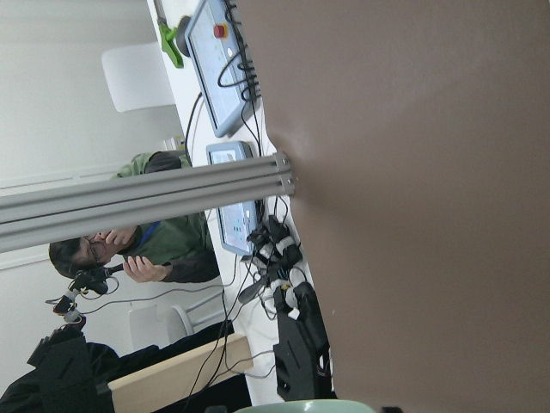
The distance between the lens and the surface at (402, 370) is 53 cm.
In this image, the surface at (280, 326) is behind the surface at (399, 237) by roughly 28 cm.
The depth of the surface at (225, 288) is 131 cm.
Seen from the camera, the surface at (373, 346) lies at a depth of 57 cm.
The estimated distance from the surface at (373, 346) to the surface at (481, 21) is 43 cm.
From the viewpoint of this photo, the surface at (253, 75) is 82 cm away.
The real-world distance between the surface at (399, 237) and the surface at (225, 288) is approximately 90 cm.
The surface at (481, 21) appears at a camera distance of 36 cm.
